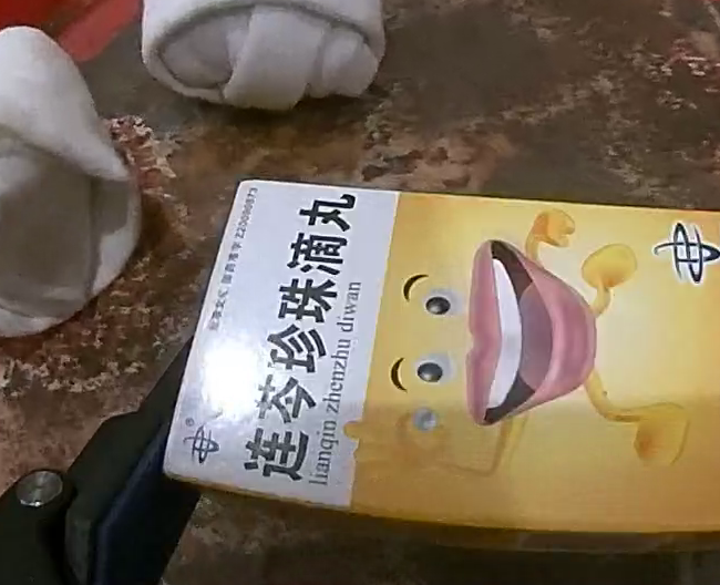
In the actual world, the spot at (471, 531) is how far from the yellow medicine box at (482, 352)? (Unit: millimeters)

They're about 25 millimeters apart.

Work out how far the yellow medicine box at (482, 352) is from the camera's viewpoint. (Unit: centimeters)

I'd say 9.4 centimeters.

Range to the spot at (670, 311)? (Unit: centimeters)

It's roughly 9.1 centimeters from the lens.

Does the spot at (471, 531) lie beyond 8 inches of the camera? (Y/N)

N

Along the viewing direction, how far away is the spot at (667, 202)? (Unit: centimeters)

Roughly 15.1 centimeters from the viewpoint.

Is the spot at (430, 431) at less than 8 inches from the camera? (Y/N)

Y

